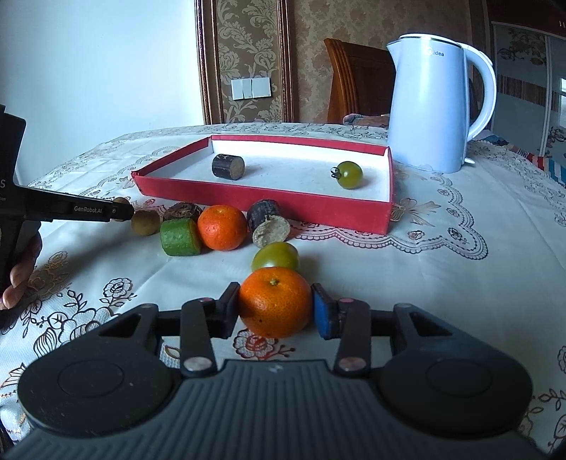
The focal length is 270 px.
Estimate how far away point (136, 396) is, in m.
0.041
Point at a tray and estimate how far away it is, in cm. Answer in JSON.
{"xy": [287, 171], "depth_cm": 36.7}
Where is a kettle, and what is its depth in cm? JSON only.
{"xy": [429, 133], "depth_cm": 35.6}
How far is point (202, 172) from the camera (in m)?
0.387
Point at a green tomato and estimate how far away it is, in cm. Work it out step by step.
Pixel: (276, 254)
Edges: (254, 256), (298, 256)
Apparent size = 298 − 254 = 44 px
Actual size ≈ 3.0 cm
Distance = focal length × actual size ÷ apparent size = 270 × 3.0 ÷ 44 = 18.4 cm
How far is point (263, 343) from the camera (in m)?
0.143
